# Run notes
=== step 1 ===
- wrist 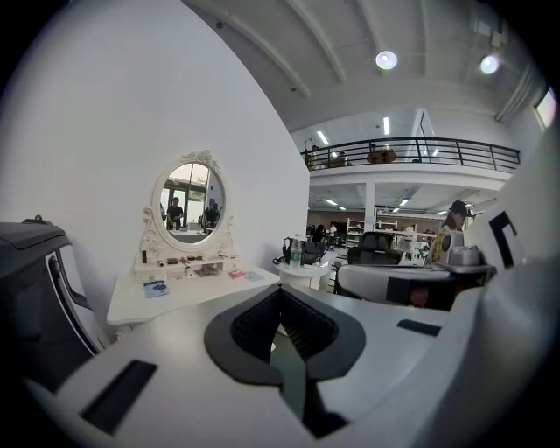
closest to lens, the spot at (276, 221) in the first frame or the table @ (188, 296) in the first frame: table @ (188, 296) in the first frame
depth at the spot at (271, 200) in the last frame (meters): 1.43
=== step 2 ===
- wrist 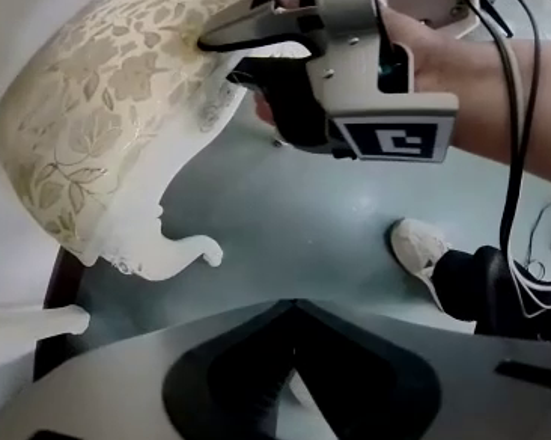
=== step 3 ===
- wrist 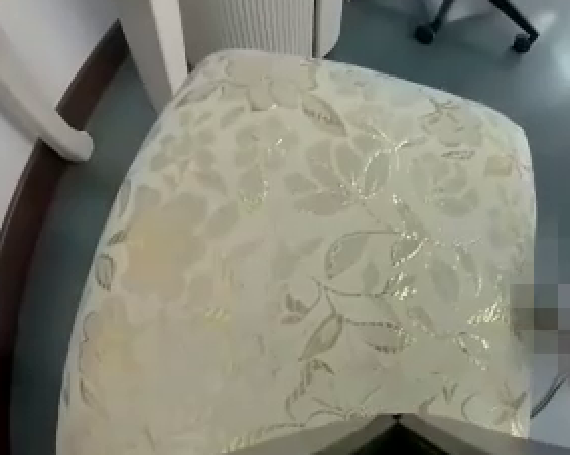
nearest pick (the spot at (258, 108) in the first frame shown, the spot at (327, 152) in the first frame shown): spot at (258, 108) in the first frame shown
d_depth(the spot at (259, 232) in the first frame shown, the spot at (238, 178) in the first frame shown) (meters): 0.26
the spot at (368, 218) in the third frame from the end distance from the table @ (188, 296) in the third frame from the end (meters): 3.82
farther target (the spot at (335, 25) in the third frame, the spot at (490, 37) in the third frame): spot at (490, 37) in the third frame
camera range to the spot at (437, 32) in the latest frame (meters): 0.82
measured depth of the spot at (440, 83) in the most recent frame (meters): 0.75
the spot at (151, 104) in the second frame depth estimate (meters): 0.14
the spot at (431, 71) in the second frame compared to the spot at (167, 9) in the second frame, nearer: spot at (431, 71) in the second frame
